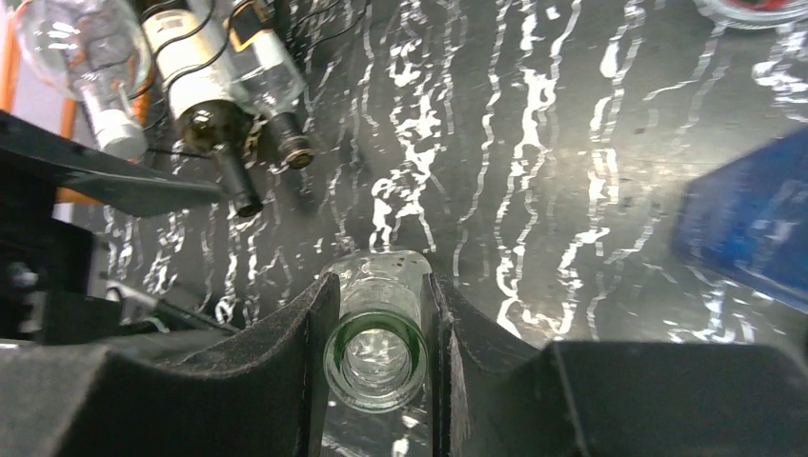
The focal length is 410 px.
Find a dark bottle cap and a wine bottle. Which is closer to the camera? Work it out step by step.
Dark bottle cap: pixel (292, 142), depth ≈ 38.2 cm
Wine bottle: pixel (214, 124), depth ≈ 43.4 cm
Comparison: 38.2 < 43.4
Answer: dark bottle cap
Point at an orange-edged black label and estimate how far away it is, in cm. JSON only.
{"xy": [248, 24], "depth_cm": 39.0}
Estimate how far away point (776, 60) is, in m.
0.280
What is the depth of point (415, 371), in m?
0.131
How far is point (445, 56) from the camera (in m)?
0.384
